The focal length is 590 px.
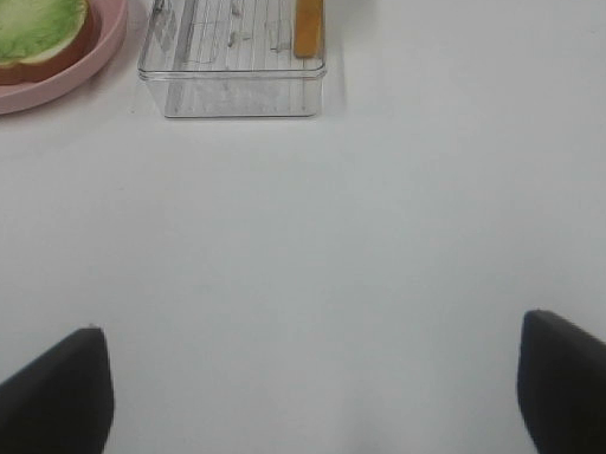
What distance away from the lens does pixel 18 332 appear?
357 millimetres

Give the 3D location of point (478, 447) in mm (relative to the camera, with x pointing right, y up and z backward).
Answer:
(92, -115, -315)

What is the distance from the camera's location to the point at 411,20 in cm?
51.0

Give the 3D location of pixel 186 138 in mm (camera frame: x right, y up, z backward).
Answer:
(-87, 66, -440)

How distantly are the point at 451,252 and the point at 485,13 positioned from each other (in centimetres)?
25.1

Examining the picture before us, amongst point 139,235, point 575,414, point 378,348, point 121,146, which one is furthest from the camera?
point 121,146

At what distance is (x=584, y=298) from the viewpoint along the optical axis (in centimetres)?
36.1

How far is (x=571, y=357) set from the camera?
0.325ft

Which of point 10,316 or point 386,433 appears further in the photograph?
point 10,316

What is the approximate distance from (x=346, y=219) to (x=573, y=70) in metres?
0.234

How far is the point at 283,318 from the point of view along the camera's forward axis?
357 millimetres

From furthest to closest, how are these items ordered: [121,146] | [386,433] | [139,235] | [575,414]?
[121,146] > [139,235] > [386,433] > [575,414]

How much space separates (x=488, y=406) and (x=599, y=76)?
0.291 meters

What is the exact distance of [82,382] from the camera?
0.107 meters

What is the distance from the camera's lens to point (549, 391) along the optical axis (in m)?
0.107

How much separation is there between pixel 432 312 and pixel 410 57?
0.755 feet

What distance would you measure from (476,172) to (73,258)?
27.7 centimetres

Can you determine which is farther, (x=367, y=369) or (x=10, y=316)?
(x=10, y=316)

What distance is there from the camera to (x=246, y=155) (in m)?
0.430

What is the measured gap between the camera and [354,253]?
0.381m

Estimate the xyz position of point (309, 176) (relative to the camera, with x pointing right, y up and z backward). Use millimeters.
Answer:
(5, 36, -417)

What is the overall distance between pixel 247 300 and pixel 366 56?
0.239m

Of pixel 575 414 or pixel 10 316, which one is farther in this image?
pixel 10 316
